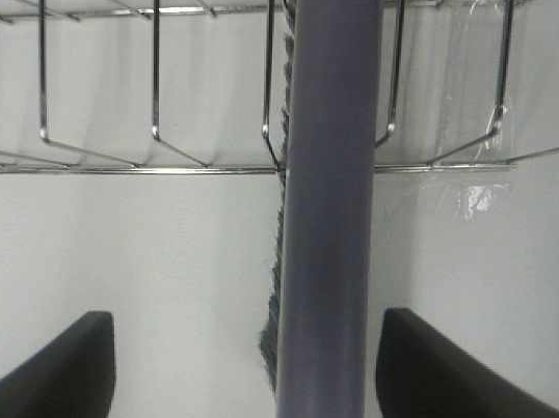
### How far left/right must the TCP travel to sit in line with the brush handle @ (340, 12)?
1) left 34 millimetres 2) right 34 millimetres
2)

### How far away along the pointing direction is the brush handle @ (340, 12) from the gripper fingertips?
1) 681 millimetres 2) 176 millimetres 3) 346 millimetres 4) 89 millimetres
4)

